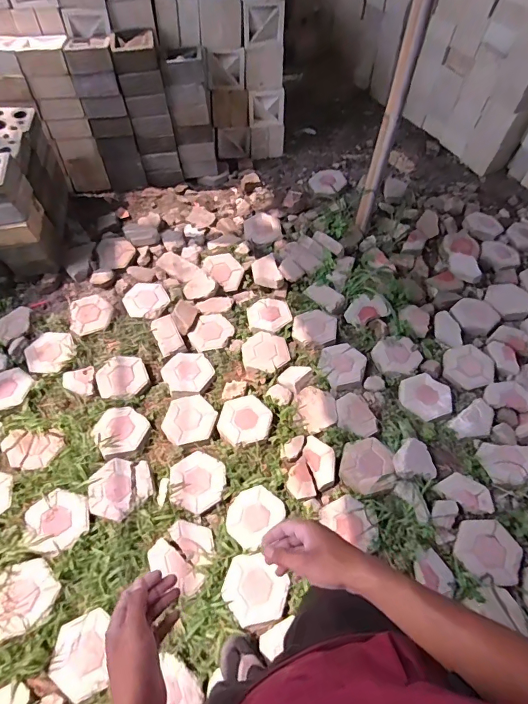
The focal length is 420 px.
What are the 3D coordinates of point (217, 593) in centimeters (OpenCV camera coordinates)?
(-14.8, 76.0, 131.4)

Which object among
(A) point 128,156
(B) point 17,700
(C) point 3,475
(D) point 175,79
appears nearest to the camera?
(B) point 17,700

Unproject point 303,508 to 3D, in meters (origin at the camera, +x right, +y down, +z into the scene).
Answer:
(0.141, 0.560, 1.494)

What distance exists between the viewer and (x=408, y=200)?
2428 mm

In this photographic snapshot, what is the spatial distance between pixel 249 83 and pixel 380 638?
2.563 m

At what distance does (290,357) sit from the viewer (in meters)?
1.832

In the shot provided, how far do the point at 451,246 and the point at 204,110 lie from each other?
147.2cm

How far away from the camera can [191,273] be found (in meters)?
2.051

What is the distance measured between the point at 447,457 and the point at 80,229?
206.2cm

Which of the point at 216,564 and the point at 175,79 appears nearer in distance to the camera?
the point at 216,564

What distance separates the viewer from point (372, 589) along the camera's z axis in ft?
1.523

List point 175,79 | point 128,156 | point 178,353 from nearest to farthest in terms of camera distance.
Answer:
point 178,353
point 175,79
point 128,156

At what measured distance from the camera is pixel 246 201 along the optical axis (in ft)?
7.933

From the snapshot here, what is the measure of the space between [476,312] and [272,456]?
1.194 metres

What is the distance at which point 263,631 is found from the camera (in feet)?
4.212

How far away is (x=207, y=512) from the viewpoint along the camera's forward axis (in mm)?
1469

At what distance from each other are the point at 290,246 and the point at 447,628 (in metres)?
1.942

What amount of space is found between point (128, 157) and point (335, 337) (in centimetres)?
153.3

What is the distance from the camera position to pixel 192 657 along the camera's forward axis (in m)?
1.238

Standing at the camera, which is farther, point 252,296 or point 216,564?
point 252,296

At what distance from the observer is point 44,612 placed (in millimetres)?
1250

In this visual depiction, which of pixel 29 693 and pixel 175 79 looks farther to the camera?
pixel 175 79

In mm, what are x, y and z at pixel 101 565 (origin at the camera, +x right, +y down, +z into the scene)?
(-526, 689, 1348)
